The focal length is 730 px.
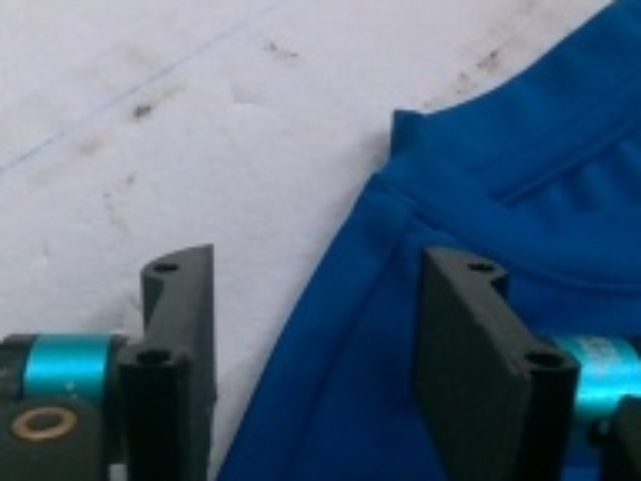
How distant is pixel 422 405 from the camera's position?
110mm

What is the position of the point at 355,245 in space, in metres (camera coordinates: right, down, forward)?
(0.005, 0.001, 0.121)

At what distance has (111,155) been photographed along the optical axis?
0.127m

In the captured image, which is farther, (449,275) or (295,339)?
(295,339)

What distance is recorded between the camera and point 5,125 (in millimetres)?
125

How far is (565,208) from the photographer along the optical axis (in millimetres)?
140

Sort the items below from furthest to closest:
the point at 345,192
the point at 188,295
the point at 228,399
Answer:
1. the point at 345,192
2. the point at 228,399
3. the point at 188,295

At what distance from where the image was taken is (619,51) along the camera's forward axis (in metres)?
0.166

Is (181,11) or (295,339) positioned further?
(181,11)

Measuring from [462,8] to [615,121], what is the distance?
0.139 feet

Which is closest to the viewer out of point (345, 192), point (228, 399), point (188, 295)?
point (188, 295)

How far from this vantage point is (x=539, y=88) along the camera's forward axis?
0.156m

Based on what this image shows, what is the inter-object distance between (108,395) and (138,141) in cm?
6.4

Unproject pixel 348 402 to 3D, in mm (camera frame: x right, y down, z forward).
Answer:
(4, 25, 111)

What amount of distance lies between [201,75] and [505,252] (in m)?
0.066

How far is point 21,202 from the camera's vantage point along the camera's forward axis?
4.65 inches

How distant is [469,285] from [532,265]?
0.043 m

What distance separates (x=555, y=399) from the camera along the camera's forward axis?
0.231ft

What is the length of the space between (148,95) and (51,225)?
1.31 inches

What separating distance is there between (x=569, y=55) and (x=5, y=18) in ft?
0.380

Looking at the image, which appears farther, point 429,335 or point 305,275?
point 305,275

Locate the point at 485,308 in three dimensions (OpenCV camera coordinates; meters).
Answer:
(0.019, 0.008, 0.084)

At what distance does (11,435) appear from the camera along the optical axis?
0.064 m
